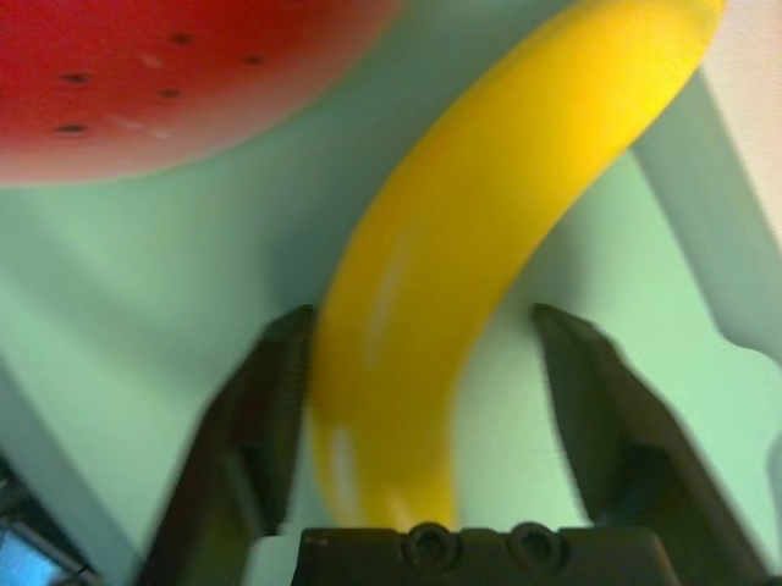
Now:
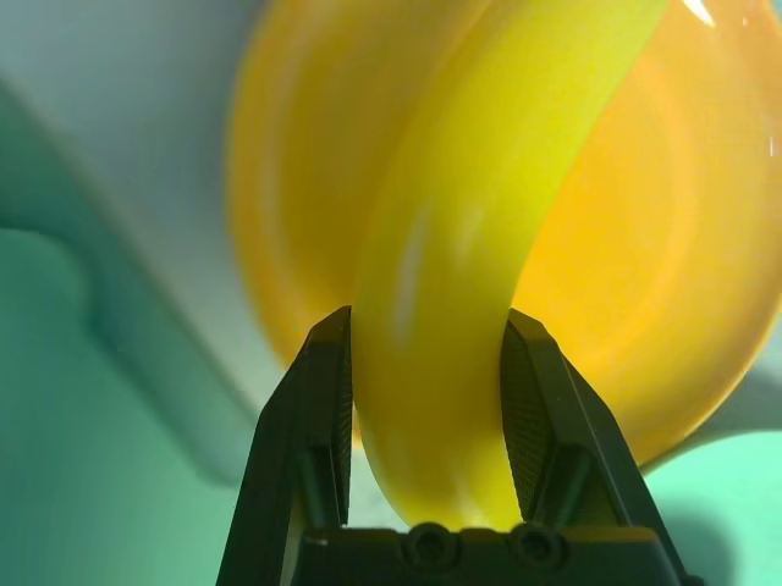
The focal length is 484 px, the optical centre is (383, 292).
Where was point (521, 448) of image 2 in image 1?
on the gripper
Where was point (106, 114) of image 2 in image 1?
out of view
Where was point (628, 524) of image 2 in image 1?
on the gripper
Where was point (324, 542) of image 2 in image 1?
on the gripper
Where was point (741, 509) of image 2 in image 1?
out of view
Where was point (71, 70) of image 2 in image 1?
out of view
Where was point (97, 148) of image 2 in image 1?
out of view
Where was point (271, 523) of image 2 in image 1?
on the gripper
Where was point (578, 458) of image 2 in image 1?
on the gripper
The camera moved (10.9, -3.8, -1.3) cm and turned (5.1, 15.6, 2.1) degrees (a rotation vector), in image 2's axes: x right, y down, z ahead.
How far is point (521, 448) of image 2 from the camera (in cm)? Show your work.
Match in image 1: it moves with the camera, so can't triangulate
Estimated depth ≈ 9.9 cm
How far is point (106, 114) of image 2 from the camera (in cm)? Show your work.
Match in image 1: out of view, so can't triangulate
Estimated depth ≈ 14.2 cm
